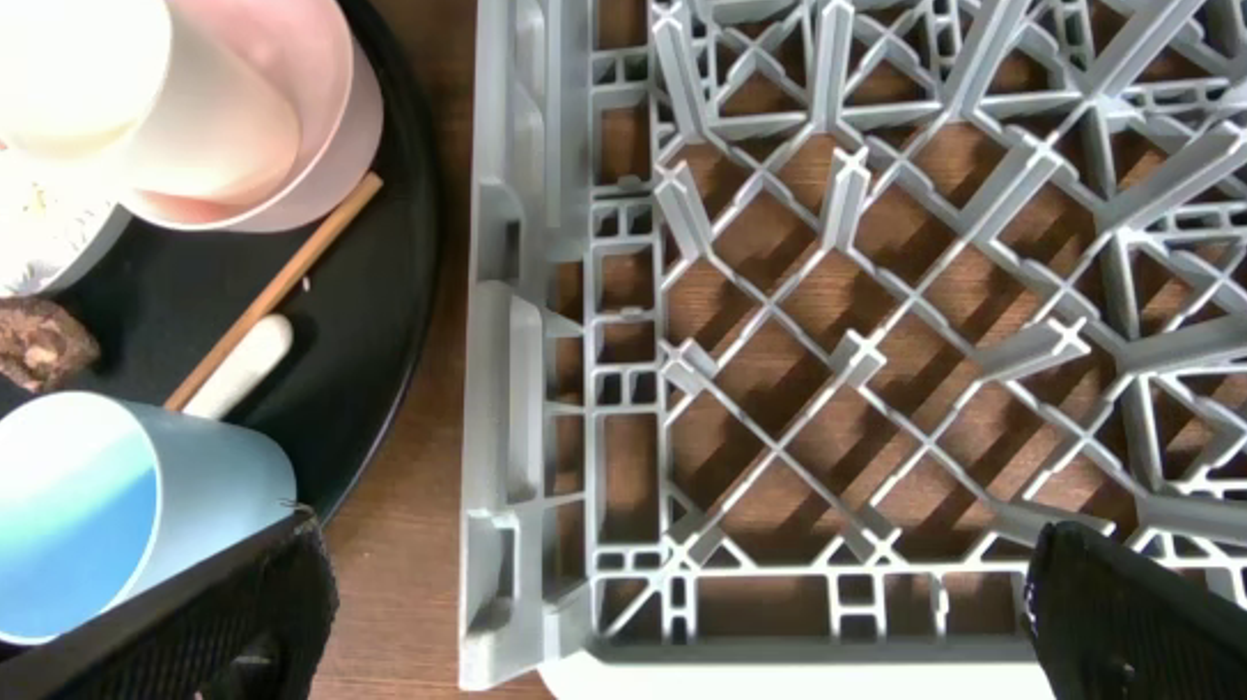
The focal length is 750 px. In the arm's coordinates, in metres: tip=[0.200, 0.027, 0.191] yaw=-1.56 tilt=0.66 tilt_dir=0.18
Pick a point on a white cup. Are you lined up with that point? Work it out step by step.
White cup: at (134, 104)
Spot straight below the gripper: (749, 491)
Offset right in the image ≈ -0.211 m
Offset up in the image ≈ 0.131 m
Image right, in the arm's axes = (cos(yaw), sin(yaw)) = (cos(-1.56), sin(-1.56)) = (0.011, -1.000)
Image up, in the arm's axes = (-sin(yaw), cos(yaw)) = (1.000, 0.011)
Move = offset right × image right + offset up × image up = -0.211 × (0.011, -1.000) + 0.131 × (1.000, 0.011) = (0.129, 0.212) m
New position = tip + move = (0.200, 0.027) + (0.129, 0.212) = (0.329, 0.239) m
Distance to move = √(0.129² + 0.212²) = 0.248 m
Lined up (within 0.02 m)? 0.248 ≥ 0.02, so no
